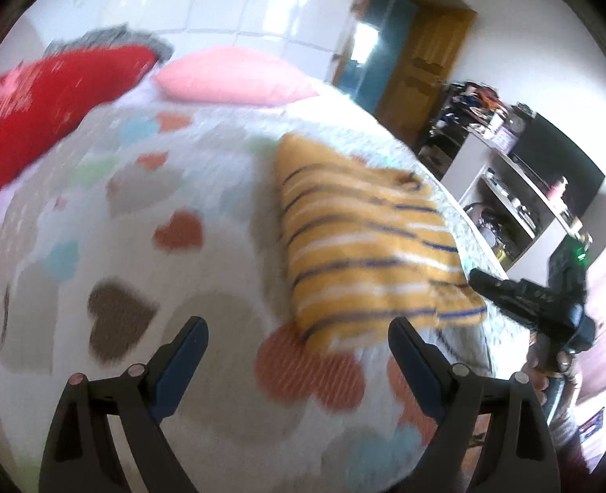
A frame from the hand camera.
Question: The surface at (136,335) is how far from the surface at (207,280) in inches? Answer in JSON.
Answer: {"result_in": 3.3}

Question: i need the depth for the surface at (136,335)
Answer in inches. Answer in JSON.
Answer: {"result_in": 5.9}

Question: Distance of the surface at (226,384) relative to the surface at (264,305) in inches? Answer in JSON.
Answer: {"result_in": 3.1}

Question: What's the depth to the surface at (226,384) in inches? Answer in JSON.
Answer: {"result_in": 5.9}

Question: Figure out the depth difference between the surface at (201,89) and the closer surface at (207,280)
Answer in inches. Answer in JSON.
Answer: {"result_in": 9.5}

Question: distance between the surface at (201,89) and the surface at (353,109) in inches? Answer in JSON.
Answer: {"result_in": 24.7}

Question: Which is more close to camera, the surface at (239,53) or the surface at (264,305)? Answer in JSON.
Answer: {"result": "surface at (264,305)"}

